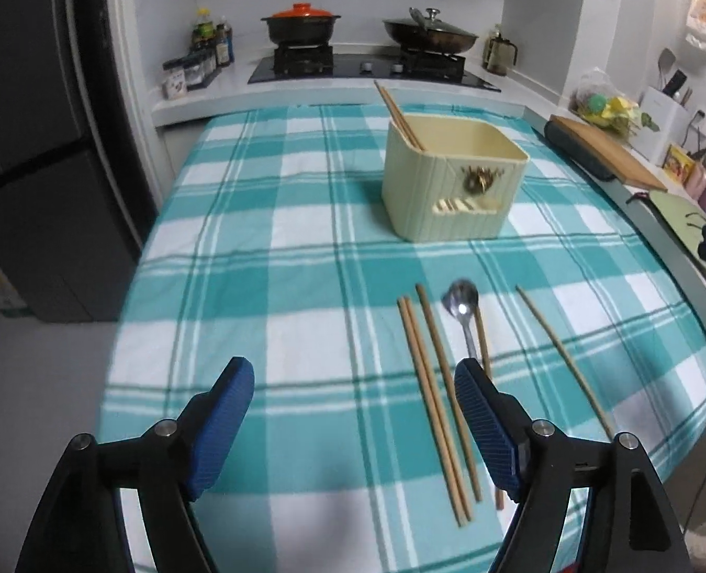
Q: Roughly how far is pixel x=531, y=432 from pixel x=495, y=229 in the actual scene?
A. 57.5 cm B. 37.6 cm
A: B
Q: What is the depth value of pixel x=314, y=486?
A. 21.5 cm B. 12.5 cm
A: A
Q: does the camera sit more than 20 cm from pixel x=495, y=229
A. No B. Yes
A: B
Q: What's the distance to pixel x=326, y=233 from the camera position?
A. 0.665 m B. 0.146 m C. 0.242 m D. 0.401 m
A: D
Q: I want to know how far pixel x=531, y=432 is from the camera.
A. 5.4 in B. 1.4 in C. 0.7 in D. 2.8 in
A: D
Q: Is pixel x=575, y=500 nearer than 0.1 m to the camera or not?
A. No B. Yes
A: A
